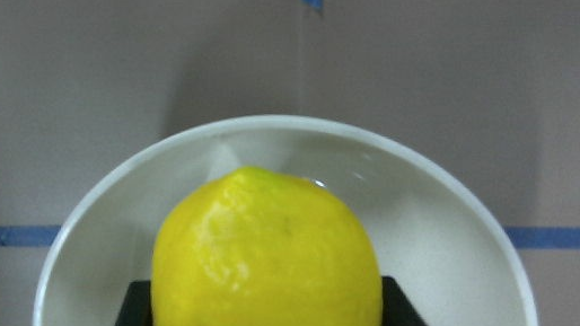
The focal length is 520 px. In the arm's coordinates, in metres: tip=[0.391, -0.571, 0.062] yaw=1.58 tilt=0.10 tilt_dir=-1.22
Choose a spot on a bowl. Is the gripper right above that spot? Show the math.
Bowl: pixel (438, 239)
Spot straight below the gripper: (259, 303)
Error right in the picture ≈ 0.065 m
Error up in the picture ≈ 0.004 m
Picture right, in the arm's axes = (cos(yaw), sin(yaw)) = (cos(1.58), sin(1.58)) = (-0.009, 1.000)
Picture up, in the arm's axes = (-sin(yaw), cos(yaw)) = (-1.000, -0.009)
Move = error right × picture right + error up × picture up = 0.065 × (-0.009, 1.000) + 0.004 × (-1.000, -0.009) = (-0.005, 0.065) m
Goal = tip + move = (0.391, -0.571) + (-0.005, 0.065) = (0.386, -0.506) m
Distance to move = √((-0.005)² + 0.065²) = 0.065 m
Lined up (within 0.02 m)? 0.065 ≥ 0.02, so no
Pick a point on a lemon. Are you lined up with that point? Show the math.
Lemon: pixel (267, 281)
Spot straight below the gripper: (259, 303)
Error right in the picture ≈ 0.003 m
Error up in the picture ≈ 0.019 m
Picture right, in the arm's axes = (cos(yaw), sin(yaw)) = (cos(1.58), sin(1.58)) = (-0.009, 1.000)
Picture up, in the arm's axes = (-sin(yaw), cos(yaw)) = (-1.000, -0.009)
Move = error right × picture right + error up × picture up = 0.003 × (-0.009, 1.000) + 0.019 × (-1.000, -0.009) = (-0.019, 0.003) m
Goal = tip + move = (0.391, -0.571) + (-0.019, 0.003) = (0.372, -0.568) m
Distance to move = √((-0.019)² + 0.003²) = 0.019 m
Lined up (within 0.02 m)? 0.019 < 0.02, so yes
